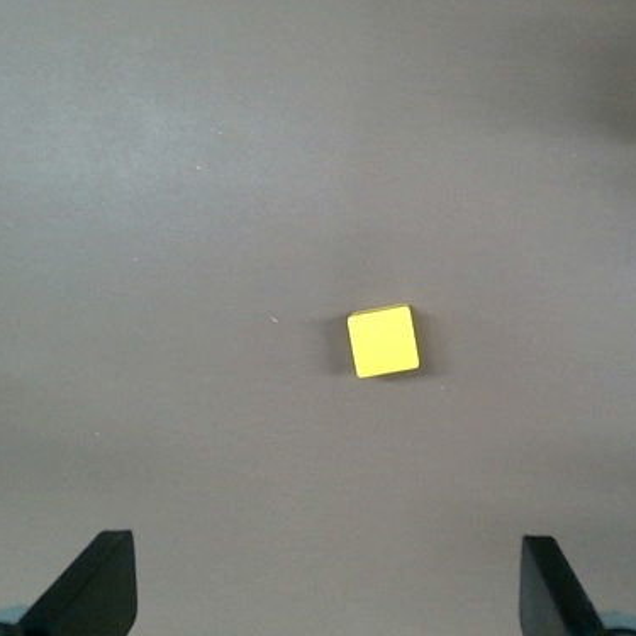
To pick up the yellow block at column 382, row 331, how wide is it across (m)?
0.05 m
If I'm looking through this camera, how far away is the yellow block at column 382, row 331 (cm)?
51 cm
